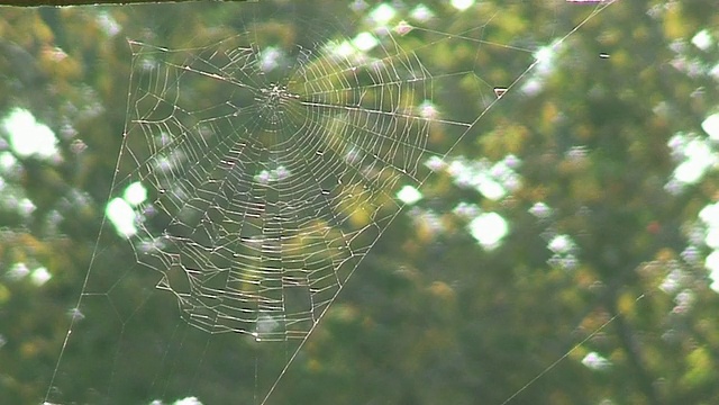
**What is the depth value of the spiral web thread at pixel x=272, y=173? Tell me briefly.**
Somewhere near 40.0 in.

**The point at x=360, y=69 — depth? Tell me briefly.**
Somewhere near 39.7 in.

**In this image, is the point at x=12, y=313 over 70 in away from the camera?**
No

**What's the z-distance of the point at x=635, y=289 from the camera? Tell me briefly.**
About 39.0 in.

